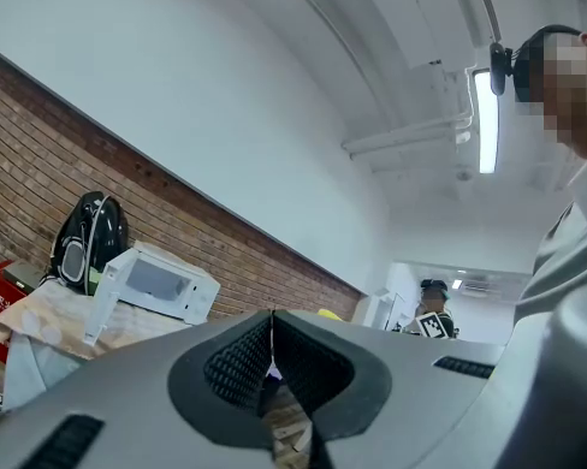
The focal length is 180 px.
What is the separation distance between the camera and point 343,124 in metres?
1.911

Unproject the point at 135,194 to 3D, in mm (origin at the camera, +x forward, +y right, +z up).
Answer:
(759, -858, 213)

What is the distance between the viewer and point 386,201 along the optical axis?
3.012 metres

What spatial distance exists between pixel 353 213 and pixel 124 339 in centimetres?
222.1

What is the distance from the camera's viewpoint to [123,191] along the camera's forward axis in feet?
2.334

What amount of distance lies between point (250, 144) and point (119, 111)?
0.803 meters

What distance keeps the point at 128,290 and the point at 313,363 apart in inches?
38.02

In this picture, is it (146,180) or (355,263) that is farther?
(355,263)

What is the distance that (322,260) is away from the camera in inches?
70.45

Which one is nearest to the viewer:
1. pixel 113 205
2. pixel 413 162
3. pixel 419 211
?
pixel 113 205

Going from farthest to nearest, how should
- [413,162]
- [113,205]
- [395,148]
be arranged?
[413,162] > [395,148] > [113,205]

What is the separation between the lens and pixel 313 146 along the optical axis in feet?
5.117

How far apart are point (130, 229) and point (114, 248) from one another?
34.3 cm

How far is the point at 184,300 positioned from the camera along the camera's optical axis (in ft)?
2.483

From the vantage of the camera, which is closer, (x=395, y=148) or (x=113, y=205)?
(x=113, y=205)

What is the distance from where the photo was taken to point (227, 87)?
92.7cm

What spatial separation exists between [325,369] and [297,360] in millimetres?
20

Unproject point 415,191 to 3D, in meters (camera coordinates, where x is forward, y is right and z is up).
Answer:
(2.654, 1.975, 0.653)

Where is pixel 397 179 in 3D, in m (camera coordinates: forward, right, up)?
(2.543, 1.590, 0.801)

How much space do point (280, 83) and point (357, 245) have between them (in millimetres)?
1980

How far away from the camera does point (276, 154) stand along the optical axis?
4.156ft

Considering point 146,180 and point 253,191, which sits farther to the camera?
point 253,191

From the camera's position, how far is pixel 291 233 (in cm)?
144.9
